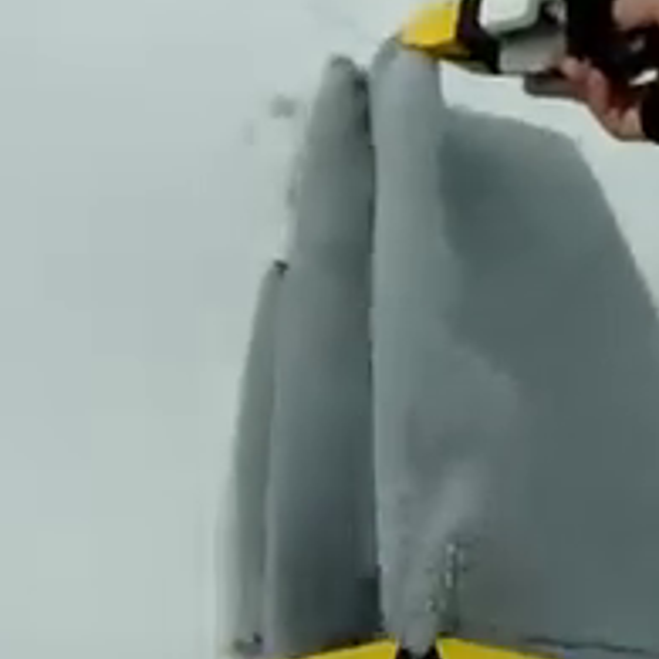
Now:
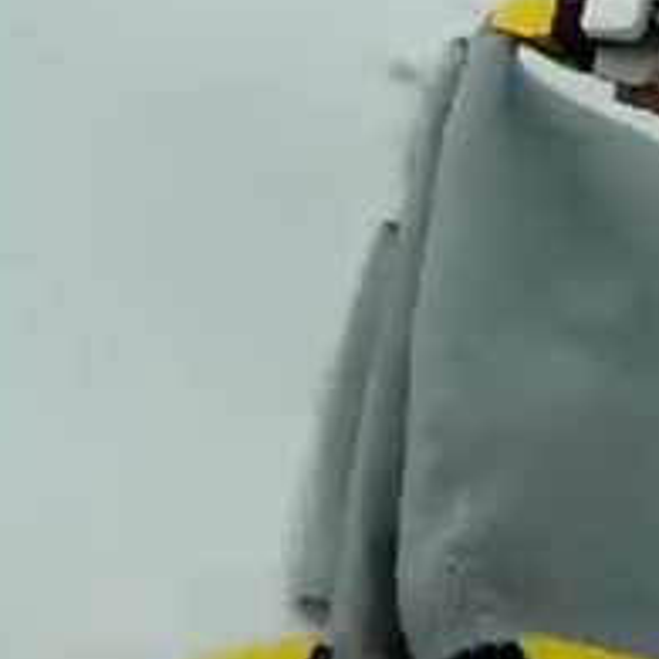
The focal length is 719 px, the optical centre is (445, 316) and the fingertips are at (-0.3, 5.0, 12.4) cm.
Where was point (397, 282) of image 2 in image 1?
[295, 320]
